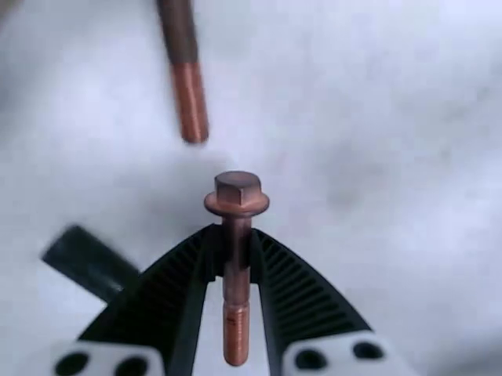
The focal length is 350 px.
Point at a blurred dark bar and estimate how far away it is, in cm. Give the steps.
Pixel: (87, 262)
Endpoints: (77, 284), (105, 244)
Apparent size = √((105 − 77)² + (284 − 244)²) = 49 px
Real size ≈ 1.8 cm
Depth = focal length × real size / apparent size = 350 × 1.8 / 49 = 12.9 cm
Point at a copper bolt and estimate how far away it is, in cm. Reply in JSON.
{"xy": [237, 200], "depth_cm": 11.6}
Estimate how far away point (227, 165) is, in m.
0.132
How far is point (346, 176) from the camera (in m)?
0.134
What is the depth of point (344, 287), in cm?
16.1
